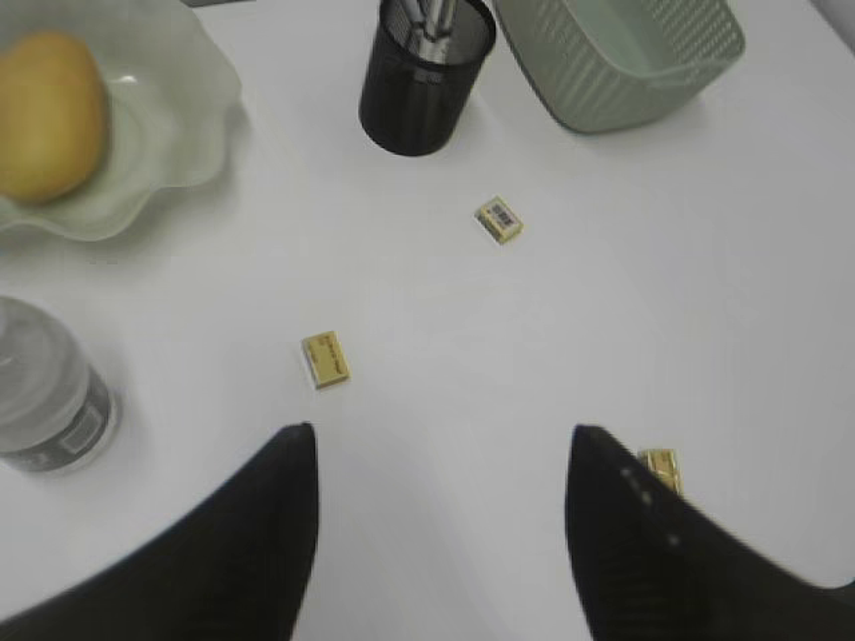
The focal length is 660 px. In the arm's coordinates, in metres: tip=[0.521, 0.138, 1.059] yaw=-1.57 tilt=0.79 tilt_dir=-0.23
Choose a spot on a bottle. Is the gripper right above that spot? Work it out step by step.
Bottle: at (58, 406)
Going straight down, the gripper lands at: (316, 547)
Offset right in the image ~ -0.123 m
Offset up in the image ~ 0.052 m
Image right, in the arm's axes = (cos(yaw), sin(yaw)) = (cos(-1.57), sin(-1.57)) = (0.001, -1.000)
Image up, in the arm's axes = (-sin(yaw), cos(yaw)) = (1.000, 0.001)
Move = offset right * image right + offset up * image up = -0.123 * (0.001, -1.000) + 0.052 * (1.000, 0.001) = (0.052, 0.123) m
Target = tip + move = (0.521, 0.138) + (0.052, 0.123) = (0.573, 0.261) m
Distance to move = sqrt(0.052**2 + 0.123**2) = 0.134 m
Lined up (within 0.02 m)? 0.134 >= 0.02, so no
